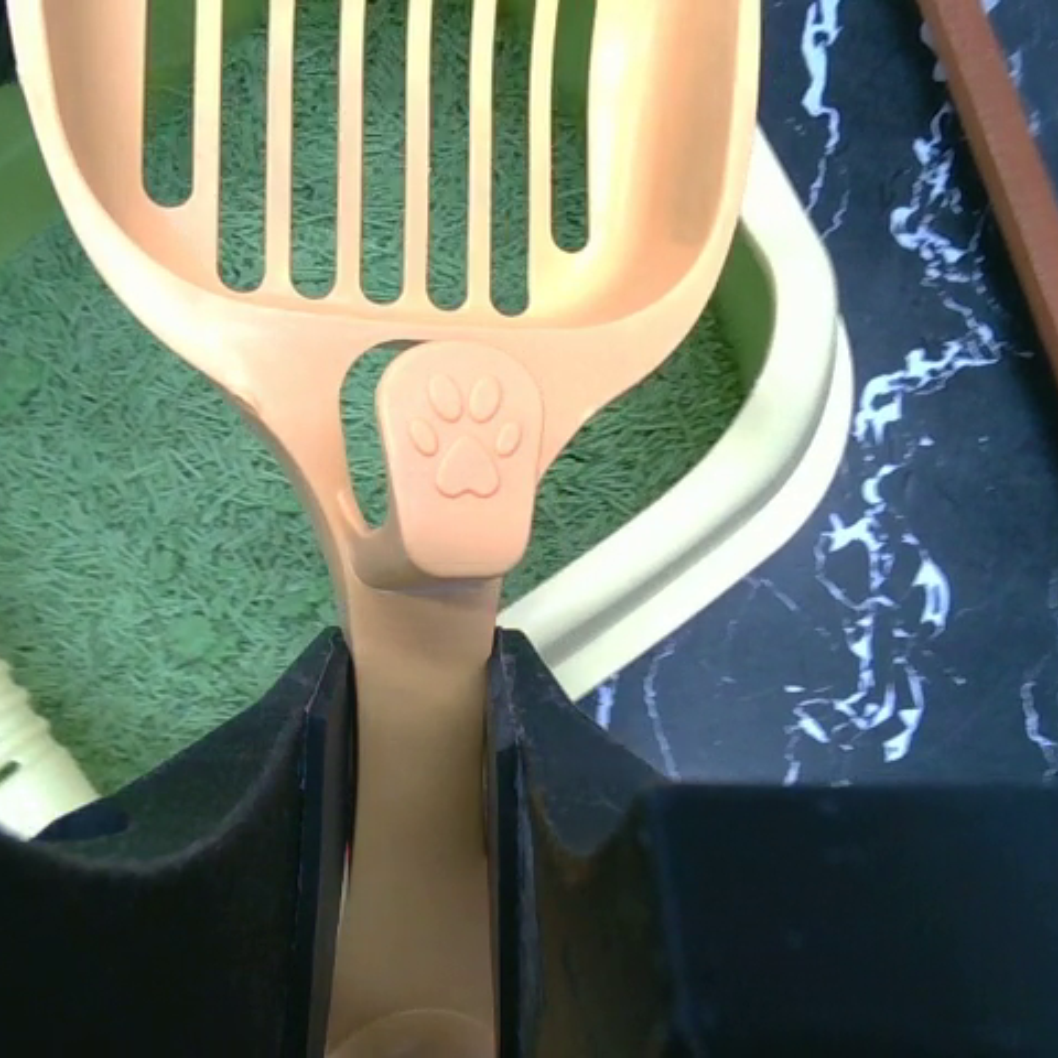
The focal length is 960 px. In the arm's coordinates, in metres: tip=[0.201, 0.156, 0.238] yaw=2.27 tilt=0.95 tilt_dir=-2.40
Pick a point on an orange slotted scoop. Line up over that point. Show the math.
Orange slotted scoop: at (499, 380)
Spot straight below the gripper: (421, 651)
Error right in the picture ≈ 0.014 m
Error up in the picture ≈ 0.034 m
Picture right, in the arm's axes = (cos(yaw), sin(yaw)) = (cos(2.27), sin(2.27)) = (-0.644, 0.765)
Picture up, in the arm's axes = (-sin(yaw), cos(yaw)) = (-0.765, -0.644)
Move = error right · picture right + error up · picture up = 0.014 · (-0.644, 0.765) + 0.034 · (-0.765, -0.644) = (-0.035, -0.011) m
Target = tip + move = (0.201, 0.156) + (-0.035, -0.011) = (0.166, 0.145) m
Length of the move = √((-0.035)² + (-0.011)²) = 0.037 m
Lined up to begin with (within 0.02 m)? 0.037 ≥ 0.02, so no
